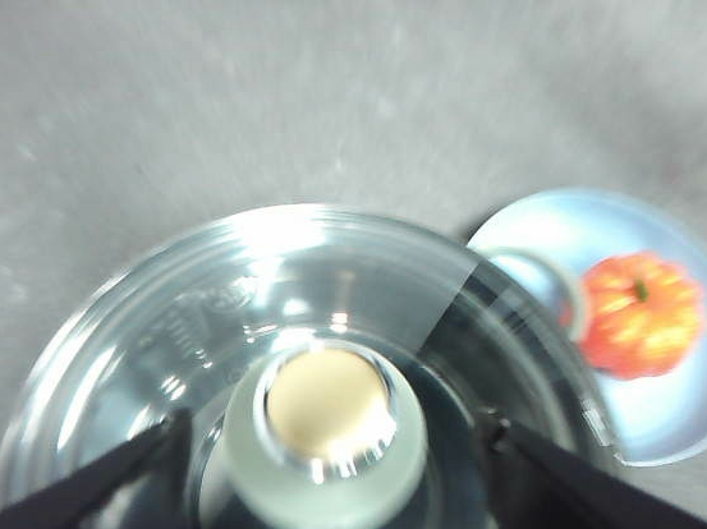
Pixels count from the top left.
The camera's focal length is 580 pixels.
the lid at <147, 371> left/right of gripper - Left
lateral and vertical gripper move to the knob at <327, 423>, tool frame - Left: 0.2 centimeters, down: 2.5 centimeters
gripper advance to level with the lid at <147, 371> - 13.4 centimeters
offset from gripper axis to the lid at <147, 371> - Left: 8.9 centimeters, down: 5.4 centimeters
